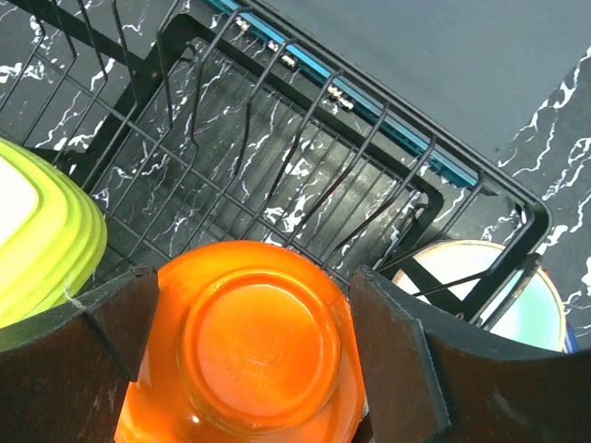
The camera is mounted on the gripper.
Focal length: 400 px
**How far is the upturned orange bowl at <249, 351> from the end effector fingertips? Measure in centimetres.**
2.9cm

